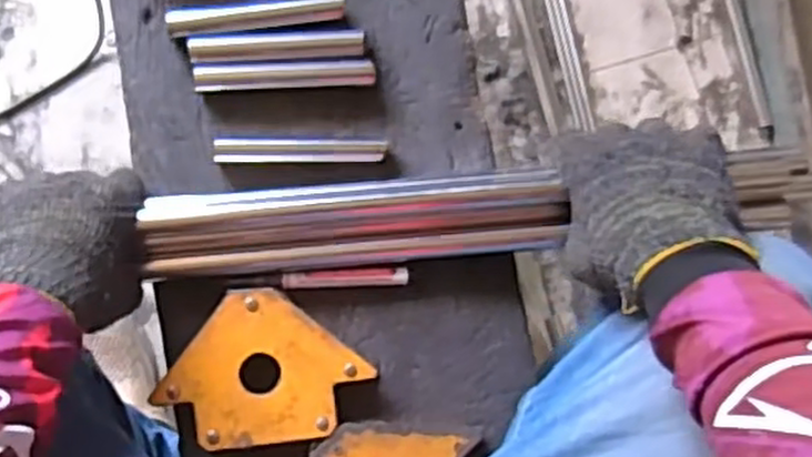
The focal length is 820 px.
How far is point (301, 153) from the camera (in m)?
0.562
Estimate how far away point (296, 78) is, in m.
0.571
